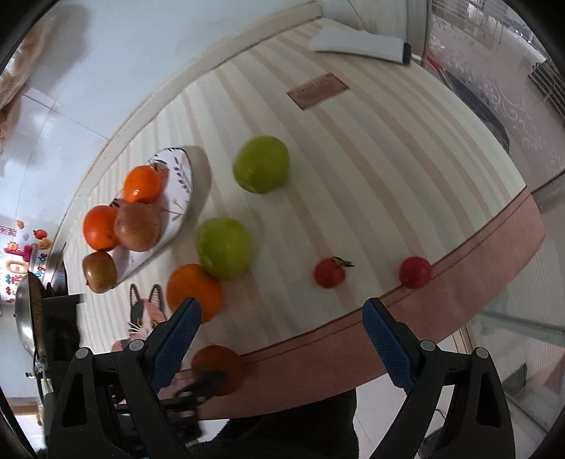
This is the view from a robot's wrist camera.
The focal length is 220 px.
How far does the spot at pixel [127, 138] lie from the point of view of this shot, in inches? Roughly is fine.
About 15 inches

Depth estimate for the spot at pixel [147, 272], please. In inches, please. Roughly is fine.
About 11 inches

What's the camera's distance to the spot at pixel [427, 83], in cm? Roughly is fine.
About 19 centimeters

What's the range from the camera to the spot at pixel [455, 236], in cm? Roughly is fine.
About 16 centimeters

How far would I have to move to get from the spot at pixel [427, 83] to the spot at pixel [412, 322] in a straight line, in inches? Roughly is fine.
About 12 inches

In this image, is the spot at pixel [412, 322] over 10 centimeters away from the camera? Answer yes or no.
Yes

